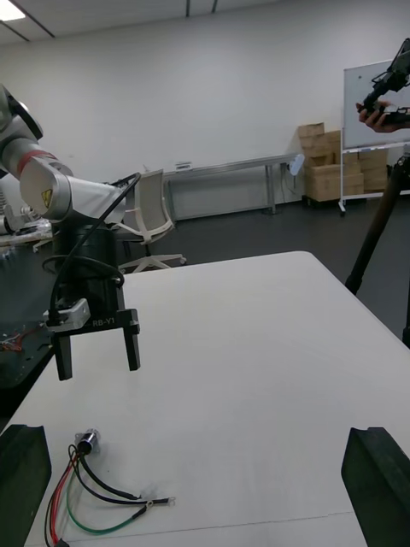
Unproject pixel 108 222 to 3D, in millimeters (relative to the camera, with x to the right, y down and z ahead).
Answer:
(-133, -75, 489)

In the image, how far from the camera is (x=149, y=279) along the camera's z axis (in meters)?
1.151

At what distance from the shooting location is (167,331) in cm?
79.3

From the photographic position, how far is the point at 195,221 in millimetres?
5387

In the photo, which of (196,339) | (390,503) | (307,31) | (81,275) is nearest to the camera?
(390,503)

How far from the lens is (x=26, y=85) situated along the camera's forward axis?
15.294 ft

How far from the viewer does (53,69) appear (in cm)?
461.1

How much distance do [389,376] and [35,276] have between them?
3.967 meters

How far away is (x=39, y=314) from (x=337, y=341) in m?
2.716

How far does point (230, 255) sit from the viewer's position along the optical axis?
143.01 inches

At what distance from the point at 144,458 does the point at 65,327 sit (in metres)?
0.226

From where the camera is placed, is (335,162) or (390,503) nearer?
(390,503)

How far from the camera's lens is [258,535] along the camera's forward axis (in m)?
0.350

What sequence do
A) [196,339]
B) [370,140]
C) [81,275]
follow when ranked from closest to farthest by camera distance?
[81,275] < [196,339] < [370,140]

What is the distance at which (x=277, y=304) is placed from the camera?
84.0cm

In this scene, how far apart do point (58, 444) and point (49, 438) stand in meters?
0.025

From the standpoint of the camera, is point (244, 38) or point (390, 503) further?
point (244, 38)

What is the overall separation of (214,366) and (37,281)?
11.567 feet

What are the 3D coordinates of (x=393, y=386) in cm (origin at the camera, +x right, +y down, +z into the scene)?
(30.3, 17.6, 52.2)

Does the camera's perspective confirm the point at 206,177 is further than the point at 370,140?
Yes

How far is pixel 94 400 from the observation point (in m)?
0.596

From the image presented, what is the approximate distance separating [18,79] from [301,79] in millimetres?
3955

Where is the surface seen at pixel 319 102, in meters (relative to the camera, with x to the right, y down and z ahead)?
(1.705, -2.446, 4.748)
